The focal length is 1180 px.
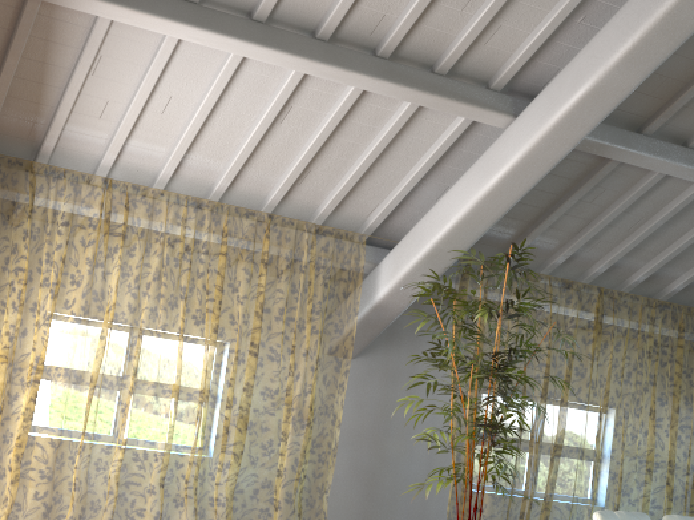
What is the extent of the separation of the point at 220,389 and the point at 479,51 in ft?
24.6

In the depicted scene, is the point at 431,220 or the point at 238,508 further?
the point at 238,508

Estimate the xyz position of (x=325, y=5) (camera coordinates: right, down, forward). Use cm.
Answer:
(-13, -155, 723)

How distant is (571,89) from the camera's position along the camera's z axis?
7301mm

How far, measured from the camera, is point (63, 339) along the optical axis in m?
14.8

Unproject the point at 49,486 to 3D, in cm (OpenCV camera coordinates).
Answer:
(-358, 273, 1412)

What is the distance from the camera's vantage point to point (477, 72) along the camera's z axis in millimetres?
7848

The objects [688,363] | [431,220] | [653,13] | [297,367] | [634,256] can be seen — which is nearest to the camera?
[653,13]

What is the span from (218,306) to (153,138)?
12.5 m

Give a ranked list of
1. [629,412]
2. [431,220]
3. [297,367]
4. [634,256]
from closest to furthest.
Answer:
[431,220] → [634,256] → [629,412] → [297,367]

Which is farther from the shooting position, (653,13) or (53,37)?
(53,37)

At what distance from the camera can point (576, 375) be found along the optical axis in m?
14.4

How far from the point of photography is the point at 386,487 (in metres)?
10.1

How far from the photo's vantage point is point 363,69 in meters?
7.42

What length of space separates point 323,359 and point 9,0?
7.48m

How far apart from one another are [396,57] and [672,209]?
9.53 feet

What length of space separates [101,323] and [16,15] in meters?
8.08

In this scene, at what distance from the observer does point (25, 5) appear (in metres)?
6.98

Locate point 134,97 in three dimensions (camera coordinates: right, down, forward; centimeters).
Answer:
(-139, -106, 775)

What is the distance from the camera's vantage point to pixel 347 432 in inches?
392

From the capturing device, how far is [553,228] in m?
9.53

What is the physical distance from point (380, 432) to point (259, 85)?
3577mm

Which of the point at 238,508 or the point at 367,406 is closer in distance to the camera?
the point at 367,406
